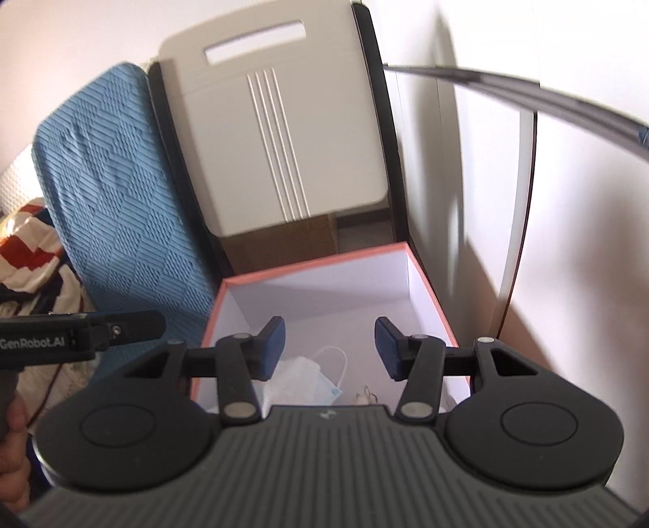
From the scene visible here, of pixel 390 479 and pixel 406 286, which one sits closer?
pixel 390 479

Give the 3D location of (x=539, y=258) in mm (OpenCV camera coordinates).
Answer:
(229, 6, 271)

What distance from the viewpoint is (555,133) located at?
0.196 m

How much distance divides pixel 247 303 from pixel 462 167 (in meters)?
0.431

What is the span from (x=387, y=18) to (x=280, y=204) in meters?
0.693

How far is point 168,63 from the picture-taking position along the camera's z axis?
0.337m

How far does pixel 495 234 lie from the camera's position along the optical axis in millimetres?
364

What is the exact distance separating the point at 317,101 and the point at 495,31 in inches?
10.22

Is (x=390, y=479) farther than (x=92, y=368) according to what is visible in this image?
No

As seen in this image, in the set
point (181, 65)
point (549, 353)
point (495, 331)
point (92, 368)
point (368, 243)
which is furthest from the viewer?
point (368, 243)

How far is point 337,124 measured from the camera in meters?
0.402

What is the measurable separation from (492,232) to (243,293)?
15.62 inches

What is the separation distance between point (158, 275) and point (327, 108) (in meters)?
0.427

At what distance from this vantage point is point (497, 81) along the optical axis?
0.943 feet

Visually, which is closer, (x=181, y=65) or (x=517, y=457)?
(x=517, y=457)

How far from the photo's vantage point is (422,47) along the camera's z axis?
1.668 ft

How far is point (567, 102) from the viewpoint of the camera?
0.547 ft

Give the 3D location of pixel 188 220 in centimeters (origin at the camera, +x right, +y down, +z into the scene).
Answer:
(-23.1, -5.2, 45.5)

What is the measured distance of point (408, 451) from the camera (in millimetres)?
45

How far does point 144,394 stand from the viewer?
5.5 cm

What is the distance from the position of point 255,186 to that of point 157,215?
0.605 ft

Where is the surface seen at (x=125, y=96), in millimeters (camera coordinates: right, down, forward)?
(-320, -245, 346)

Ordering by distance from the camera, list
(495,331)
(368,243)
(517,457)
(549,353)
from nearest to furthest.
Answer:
(517,457), (549,353), (495,331), (368,243)
